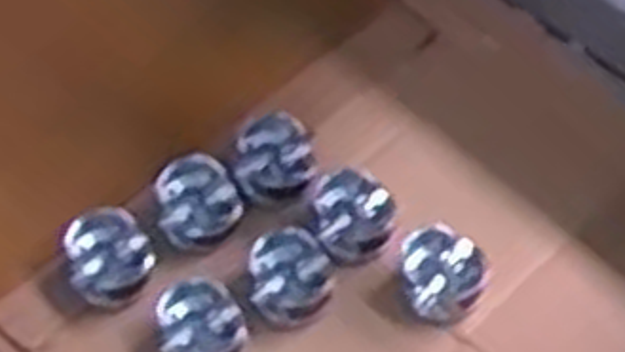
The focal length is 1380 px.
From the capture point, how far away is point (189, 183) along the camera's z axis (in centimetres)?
133.9

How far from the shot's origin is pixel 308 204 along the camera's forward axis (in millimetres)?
1360

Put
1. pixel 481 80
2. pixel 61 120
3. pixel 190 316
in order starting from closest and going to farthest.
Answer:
pixel 190 316 < pixel 61 120 < pixel 481 80

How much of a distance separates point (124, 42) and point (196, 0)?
126 millimetres

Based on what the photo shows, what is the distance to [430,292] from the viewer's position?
1320mm

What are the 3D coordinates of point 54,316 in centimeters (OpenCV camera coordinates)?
(-24.0, 13.1, 128.4)

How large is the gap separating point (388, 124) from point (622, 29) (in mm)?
273

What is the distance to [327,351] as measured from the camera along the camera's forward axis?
1283mm

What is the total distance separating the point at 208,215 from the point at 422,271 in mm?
214

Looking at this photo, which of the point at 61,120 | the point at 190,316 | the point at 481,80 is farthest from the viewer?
the point at 481,80

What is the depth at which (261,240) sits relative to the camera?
1323 millimetres

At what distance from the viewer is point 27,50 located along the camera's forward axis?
1.35 metres

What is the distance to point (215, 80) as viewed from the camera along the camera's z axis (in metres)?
1.49

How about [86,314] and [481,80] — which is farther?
[481,80]

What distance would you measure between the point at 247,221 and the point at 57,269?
0.19 metres

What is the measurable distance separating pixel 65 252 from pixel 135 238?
6.6cm

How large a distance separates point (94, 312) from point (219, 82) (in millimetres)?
322

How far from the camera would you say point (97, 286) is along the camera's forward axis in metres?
1.28

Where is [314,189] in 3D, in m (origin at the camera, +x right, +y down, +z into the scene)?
(0.002, 0.013, 1.361)

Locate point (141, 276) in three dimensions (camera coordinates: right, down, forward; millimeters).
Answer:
(-160, 94, 1291)

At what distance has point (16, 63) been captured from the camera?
53.13 inches

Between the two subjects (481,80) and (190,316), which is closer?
(190,316)
